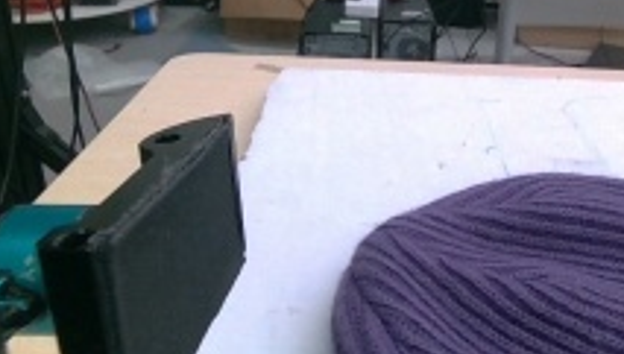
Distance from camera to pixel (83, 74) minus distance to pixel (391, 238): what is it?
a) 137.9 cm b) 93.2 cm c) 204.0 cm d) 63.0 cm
c

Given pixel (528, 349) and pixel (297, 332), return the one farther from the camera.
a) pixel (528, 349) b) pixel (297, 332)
b

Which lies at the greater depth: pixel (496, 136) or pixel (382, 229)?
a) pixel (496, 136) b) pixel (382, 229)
a

